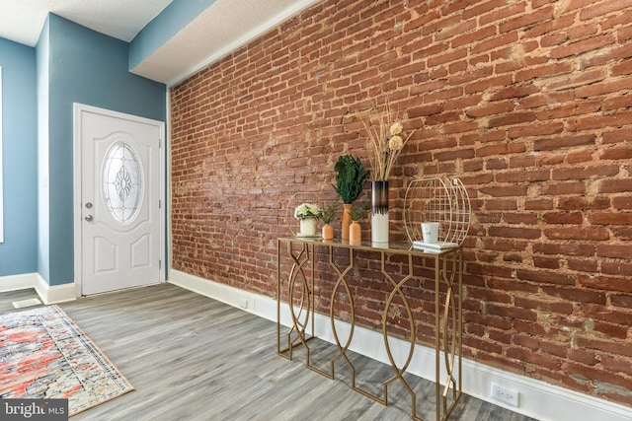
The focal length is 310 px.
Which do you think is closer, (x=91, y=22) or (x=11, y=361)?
(x=11, y=361)

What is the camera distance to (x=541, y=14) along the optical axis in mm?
1571

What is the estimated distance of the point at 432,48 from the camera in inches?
76.0

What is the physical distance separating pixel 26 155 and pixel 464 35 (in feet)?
16.6

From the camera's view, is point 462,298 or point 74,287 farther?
point 74,287

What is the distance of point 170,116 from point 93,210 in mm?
1592

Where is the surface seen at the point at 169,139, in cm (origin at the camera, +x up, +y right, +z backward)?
(100, -207, -437)

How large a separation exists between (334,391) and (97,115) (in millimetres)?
4060

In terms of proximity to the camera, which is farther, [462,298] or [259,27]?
[259,27]

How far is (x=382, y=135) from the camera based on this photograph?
1978 mm

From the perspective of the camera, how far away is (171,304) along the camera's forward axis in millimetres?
3393

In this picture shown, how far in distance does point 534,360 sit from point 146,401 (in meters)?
2.09

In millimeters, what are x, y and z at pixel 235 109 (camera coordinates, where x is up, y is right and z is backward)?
(1096, -876, -3373)

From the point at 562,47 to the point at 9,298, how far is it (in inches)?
214

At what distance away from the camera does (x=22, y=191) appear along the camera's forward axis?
3.95 metres

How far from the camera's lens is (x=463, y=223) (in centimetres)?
173

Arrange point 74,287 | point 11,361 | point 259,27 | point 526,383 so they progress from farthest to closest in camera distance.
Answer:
point 74,287
point 259,27
point 11,361
point 526,383

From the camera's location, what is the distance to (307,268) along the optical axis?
106 inches

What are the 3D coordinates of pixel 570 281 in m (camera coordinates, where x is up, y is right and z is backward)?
(-0.35, 1.24, -1.51)

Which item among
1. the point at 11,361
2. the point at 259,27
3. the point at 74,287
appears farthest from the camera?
the point at 74,287

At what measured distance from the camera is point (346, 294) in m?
2.40

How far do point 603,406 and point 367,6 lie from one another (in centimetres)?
269

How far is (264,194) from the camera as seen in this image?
3.05m
